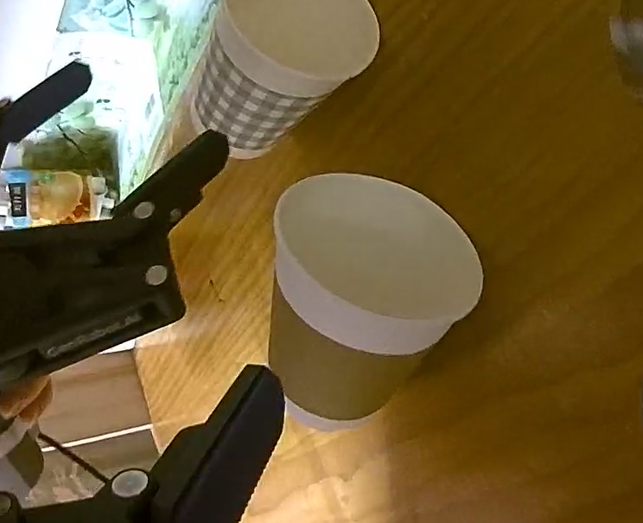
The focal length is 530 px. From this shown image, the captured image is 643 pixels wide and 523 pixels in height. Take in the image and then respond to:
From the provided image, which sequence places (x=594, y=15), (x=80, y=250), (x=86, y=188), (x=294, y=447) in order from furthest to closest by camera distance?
(x=86, y=188) → (x=294, y=447) → (x=80, y=250) → (x=594, y=15)

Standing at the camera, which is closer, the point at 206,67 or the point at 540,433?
the point at 540,433

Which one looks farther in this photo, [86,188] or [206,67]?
[86,188]

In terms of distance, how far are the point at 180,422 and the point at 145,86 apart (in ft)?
1.018

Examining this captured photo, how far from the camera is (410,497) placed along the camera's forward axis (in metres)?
0.232

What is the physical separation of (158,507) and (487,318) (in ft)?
0.461

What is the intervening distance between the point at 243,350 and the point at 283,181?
120 mm

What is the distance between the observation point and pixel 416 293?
0.160 m

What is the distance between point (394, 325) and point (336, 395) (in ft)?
0.143

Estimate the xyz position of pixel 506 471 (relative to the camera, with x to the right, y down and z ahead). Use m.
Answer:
(0.067, 0.082, 0.186)

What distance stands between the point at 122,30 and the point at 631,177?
1.493ft

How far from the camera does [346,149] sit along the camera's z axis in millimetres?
240

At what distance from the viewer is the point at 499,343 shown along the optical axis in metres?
0.183

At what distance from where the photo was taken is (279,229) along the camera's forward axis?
6.42 inches

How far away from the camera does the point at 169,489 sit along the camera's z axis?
8.2 centimetres

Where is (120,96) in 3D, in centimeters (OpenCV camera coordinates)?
(-21.8, -16.3, 51.4)

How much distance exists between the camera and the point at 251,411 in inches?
4.17

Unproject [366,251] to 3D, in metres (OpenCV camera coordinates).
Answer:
(0.014, -0.003, 0.166)

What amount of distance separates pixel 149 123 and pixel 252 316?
0.791 ft

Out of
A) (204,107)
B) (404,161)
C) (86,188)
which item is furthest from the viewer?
(86,188)

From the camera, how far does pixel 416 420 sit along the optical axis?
0.729 ft

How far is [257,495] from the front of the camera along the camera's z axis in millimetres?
367
